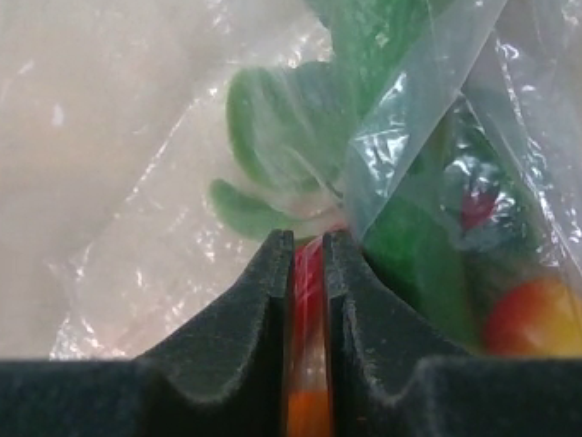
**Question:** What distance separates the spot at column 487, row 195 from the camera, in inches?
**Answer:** 5.5 inches.

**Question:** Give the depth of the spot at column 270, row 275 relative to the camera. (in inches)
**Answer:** 4.5 inches.

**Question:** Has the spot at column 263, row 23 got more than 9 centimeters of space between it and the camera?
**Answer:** Yes.

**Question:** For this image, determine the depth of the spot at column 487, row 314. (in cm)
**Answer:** 14.3 centimeters.

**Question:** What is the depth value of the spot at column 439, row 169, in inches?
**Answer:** 5.4 inches.

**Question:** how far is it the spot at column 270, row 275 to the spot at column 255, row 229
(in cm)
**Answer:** 7.1 centimeters.

